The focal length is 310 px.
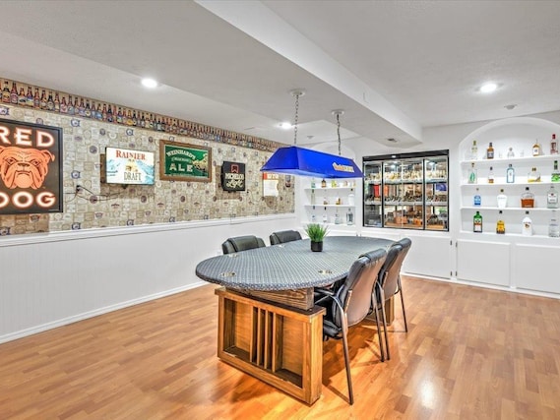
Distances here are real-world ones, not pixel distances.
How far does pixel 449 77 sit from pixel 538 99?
60.3 inches

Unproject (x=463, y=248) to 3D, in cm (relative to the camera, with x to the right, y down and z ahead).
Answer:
(281, 59, 472)

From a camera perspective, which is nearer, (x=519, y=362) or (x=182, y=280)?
(x=519, y=362)

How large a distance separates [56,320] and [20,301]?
402mm

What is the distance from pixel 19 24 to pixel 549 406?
385 centimetres

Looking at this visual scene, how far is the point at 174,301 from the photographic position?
13.7 feet

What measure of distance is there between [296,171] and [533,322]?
3.03m

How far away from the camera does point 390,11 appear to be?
187 centimetres

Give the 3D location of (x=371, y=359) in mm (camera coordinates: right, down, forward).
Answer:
(767, 1251, 2606)

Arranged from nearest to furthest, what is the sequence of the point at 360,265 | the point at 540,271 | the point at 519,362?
the point at 360,265 < the point at 519,362 < the point at 540,271

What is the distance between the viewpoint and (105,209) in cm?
381

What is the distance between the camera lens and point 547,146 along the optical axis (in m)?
4.22

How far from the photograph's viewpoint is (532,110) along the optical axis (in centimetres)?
394

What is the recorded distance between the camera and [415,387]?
222cm

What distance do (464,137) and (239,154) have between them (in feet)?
11.8

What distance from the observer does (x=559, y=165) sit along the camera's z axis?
4.14 m

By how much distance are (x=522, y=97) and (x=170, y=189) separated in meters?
4.48

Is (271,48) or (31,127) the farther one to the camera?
(31,127)

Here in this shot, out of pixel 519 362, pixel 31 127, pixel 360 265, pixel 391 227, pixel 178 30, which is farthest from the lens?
pixel 391 227

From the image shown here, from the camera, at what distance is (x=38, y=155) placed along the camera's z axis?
3193mm

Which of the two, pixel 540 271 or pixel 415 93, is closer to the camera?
pixel 415 93

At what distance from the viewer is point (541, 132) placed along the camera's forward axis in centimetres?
425

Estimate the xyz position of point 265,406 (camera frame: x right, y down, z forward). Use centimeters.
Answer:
(-9, 129, 207)
